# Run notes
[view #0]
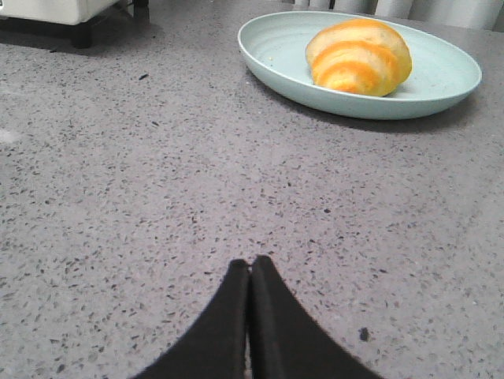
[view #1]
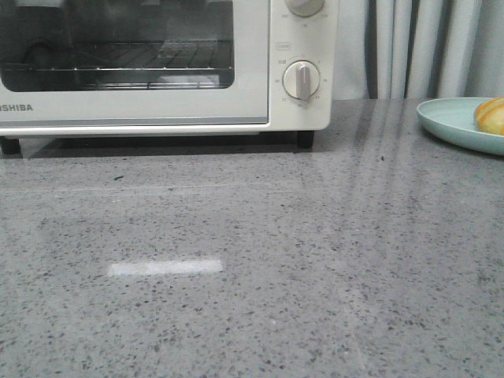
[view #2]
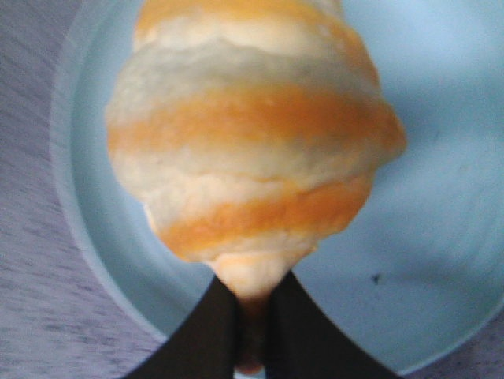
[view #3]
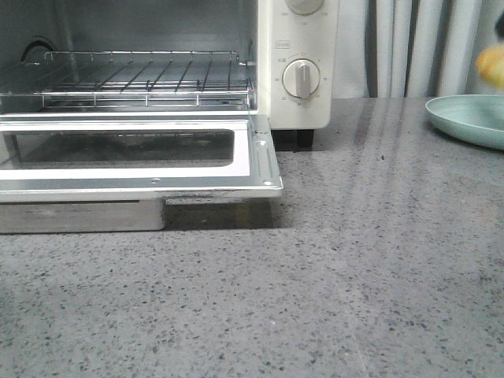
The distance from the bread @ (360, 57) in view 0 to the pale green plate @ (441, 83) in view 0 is 4.1 inches.
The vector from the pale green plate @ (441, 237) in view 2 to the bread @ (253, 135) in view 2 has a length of 5.0 inches.
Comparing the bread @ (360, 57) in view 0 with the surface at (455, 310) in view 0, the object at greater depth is the bread @ (360, 57) in view 0.
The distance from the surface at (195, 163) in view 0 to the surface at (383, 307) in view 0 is 5.1 inches.
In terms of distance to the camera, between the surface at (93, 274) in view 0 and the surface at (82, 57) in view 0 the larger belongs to the surface at (82, 57) in view 0.
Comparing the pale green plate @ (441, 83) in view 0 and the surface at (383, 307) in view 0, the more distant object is the pale green plate @ (441, 83) in view 0.
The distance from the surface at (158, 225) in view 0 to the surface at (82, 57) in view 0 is 8.5 inches.
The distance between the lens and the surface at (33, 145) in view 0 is 9.0 inches.
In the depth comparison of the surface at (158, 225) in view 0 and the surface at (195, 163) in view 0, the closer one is the surface at (158, 225) in view 0.
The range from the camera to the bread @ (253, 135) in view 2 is 3.5 inches.
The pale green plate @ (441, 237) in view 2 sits 7.0 inches from the camera.
